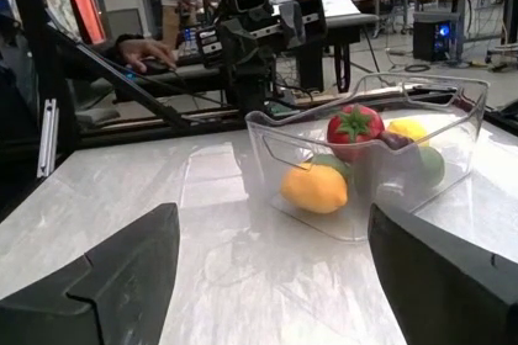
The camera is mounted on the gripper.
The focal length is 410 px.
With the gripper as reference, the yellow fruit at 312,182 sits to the right.
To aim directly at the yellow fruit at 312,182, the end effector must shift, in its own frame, down.
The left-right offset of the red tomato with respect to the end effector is 114 millimeters right.
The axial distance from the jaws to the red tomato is 304 millimeters.
